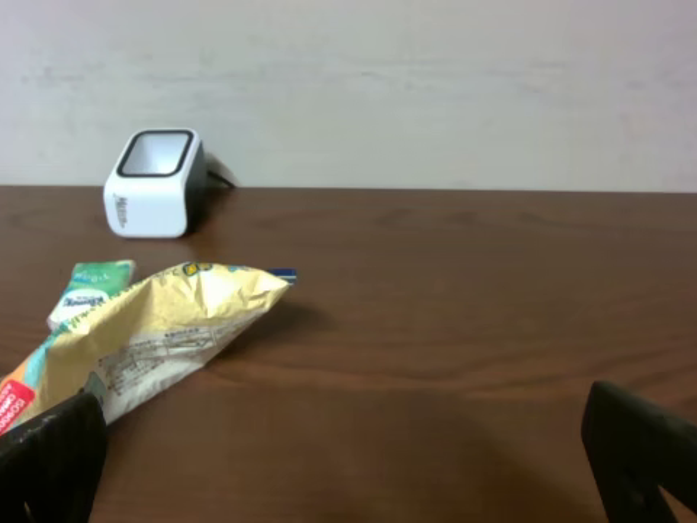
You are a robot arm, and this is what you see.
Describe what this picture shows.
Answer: A brown wooden surface against a pale wall holds a crumpled yellow packet, a small green and white packet and a white boxy device, with black gripper fingers at the lower corners.
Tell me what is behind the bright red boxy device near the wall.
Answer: The boxy device is white, not red; a dark cable is behind it.
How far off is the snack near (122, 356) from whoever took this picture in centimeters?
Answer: 27.8
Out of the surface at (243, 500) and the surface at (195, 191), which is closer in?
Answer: surface at (243, 500)
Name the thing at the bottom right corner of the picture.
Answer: A black gripper finger.
